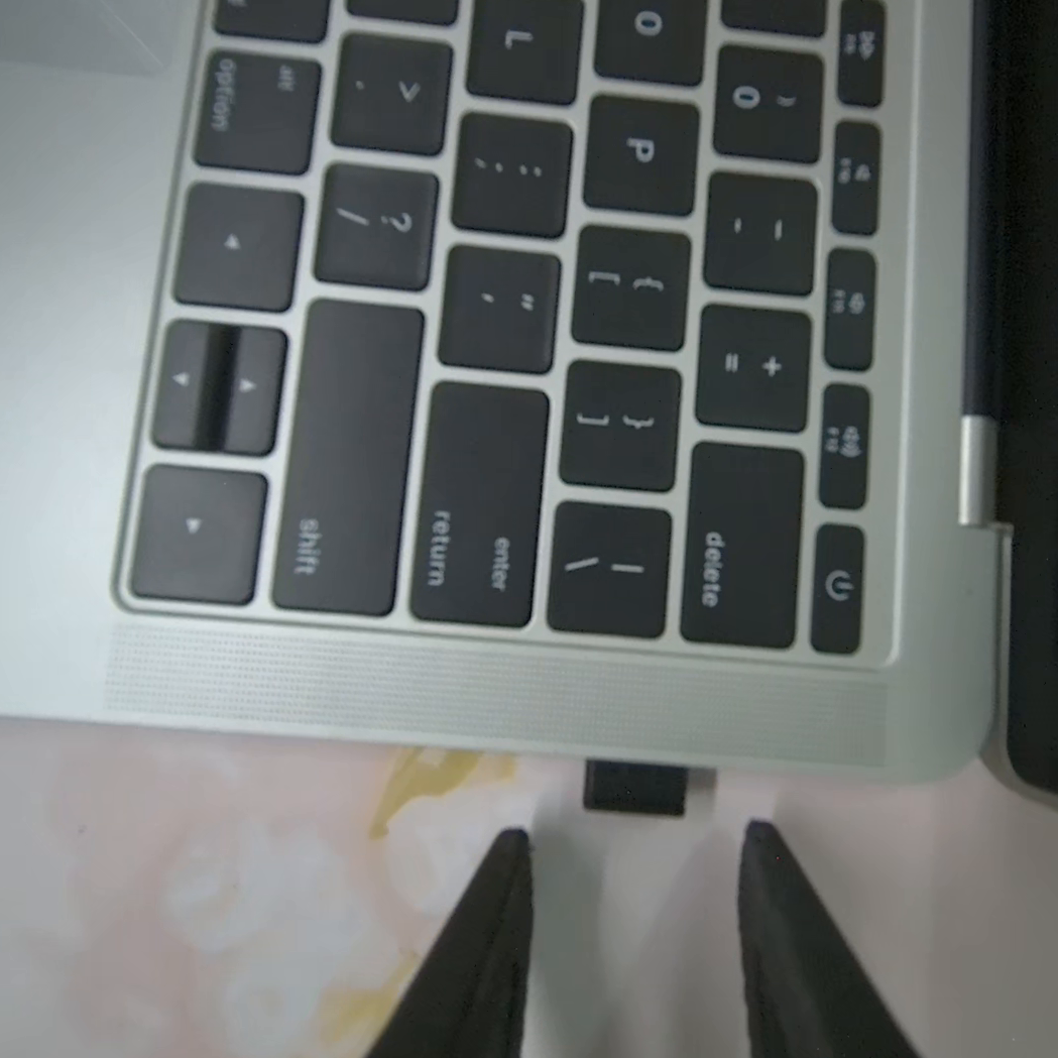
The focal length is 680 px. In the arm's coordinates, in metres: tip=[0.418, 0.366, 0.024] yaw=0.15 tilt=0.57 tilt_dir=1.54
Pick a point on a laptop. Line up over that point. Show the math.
Laptop: at (609, 322)
Going straight down, the gripper lands at: (630, 849)
Error right in the image ≈ -0.004 m
Error up in the image ≈ 0.072 m
Image right, in the arm's axes = (cos(yaw), sin(yaw)) = (cos(0.15), sin(0.15)) = (0.989, 0.149)
Image up, in the arm's axes = (-sin(yaw), cos(yaw)) = (-0.149, 0.989)
Move = error right × image right + error up × image up = -0.004 × (0.989, 0.149) + 0.072 × (-0.149, 0.989) = (-0.015, 0.071) m
Target = tip + move = (0.418, 0.366) + (-0.015, 0.071) = (0.403, 0.437) m
Distance to move = √((-0.015)² + 0.071²) = 0.073 m
Already lined up (within 0.02 m)? 0.073 ≥ 0.02, so no
